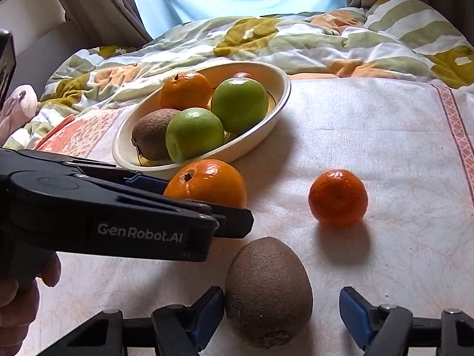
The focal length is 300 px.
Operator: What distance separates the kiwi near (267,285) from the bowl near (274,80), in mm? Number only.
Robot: 247
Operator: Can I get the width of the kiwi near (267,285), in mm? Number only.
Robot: 44
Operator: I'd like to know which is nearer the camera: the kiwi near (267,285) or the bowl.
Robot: kiwi
